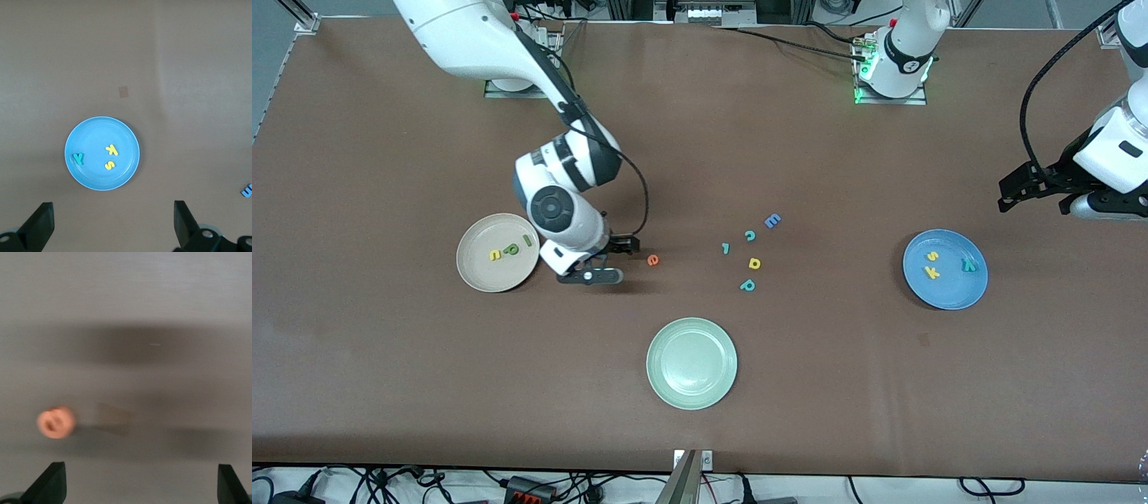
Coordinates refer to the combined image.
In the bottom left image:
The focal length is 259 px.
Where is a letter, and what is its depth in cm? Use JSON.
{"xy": [55, 422], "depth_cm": 20.7}
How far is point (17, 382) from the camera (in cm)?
20.7
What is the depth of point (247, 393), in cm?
20.1
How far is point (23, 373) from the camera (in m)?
0.20
